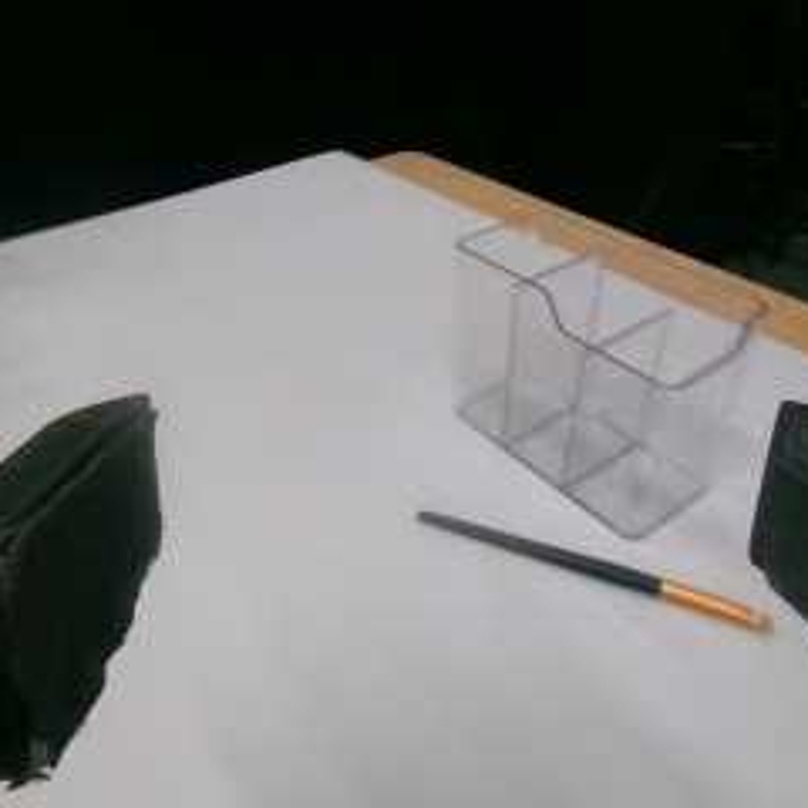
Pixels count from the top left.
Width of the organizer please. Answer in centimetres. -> Roughly 13.8 centimeters
